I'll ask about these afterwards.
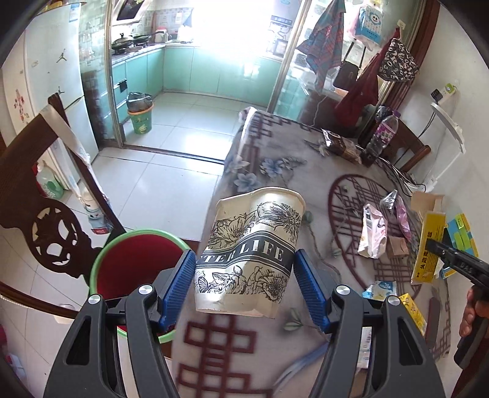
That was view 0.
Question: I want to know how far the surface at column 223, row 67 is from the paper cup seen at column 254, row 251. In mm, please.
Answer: Around 2604 mm.

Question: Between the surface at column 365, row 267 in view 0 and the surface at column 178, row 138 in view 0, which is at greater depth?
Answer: The surface at column 178, row 138 in view 0.

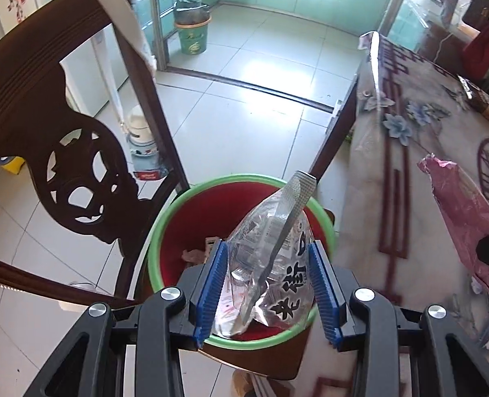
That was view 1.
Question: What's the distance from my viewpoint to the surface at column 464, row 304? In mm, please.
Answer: Around 204 mm.

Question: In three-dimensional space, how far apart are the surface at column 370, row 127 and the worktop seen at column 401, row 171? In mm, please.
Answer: Around 87 mm.

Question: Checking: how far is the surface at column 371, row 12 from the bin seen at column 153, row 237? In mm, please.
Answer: Around 2632 mm.

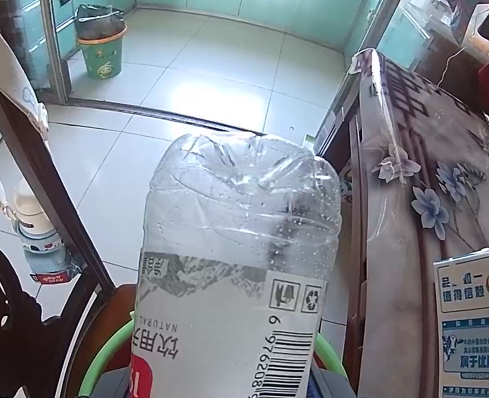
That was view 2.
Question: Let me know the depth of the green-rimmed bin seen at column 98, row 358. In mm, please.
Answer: Around 225 mm.

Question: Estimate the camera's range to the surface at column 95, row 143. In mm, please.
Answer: Around 1248 mm.

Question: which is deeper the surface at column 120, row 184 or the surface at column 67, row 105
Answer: The surface at column 67, row 105.

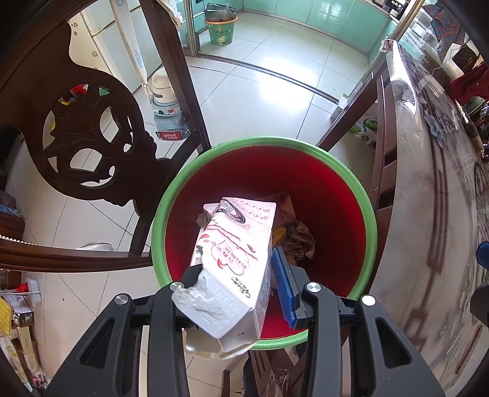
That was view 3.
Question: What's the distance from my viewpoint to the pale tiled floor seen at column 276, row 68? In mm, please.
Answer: Around 1106 mm.

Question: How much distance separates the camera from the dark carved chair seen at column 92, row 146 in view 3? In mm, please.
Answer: Around 173 mm.

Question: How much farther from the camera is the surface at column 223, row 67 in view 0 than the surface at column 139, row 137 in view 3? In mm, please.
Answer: 1690 mm.

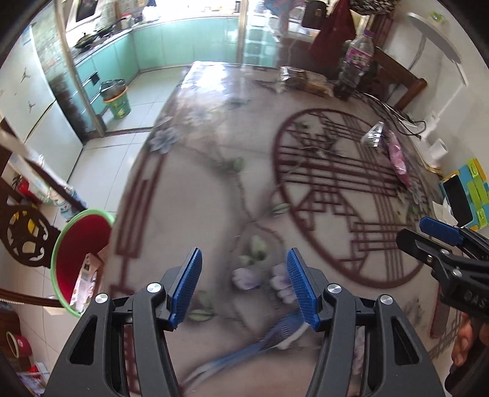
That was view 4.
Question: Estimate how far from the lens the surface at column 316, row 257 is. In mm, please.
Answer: Around 236 mm.

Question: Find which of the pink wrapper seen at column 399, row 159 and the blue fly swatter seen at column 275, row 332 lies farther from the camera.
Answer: The pink wrapper.

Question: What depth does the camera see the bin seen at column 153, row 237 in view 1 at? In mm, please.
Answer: Around 307 mm.

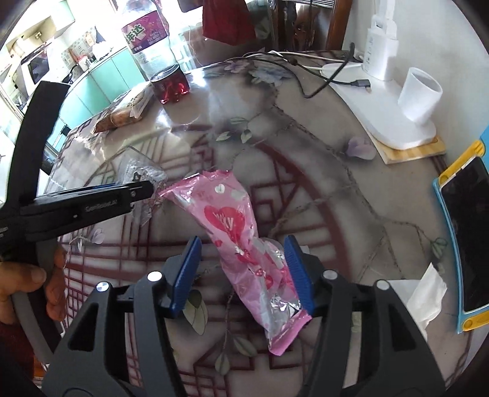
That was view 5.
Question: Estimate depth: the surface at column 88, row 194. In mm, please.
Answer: Around 86 mm.

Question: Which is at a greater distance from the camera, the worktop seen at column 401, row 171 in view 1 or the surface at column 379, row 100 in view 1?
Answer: The surface at column 379, row 100 in view 1.

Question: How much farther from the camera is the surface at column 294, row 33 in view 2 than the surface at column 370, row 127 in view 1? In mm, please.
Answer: 1966 mm.

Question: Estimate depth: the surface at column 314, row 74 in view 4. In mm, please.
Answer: Around 437 mm.

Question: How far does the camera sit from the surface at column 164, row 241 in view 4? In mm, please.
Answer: Around 228 mm.

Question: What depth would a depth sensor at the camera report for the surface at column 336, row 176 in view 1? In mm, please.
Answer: Around 1156 mm.

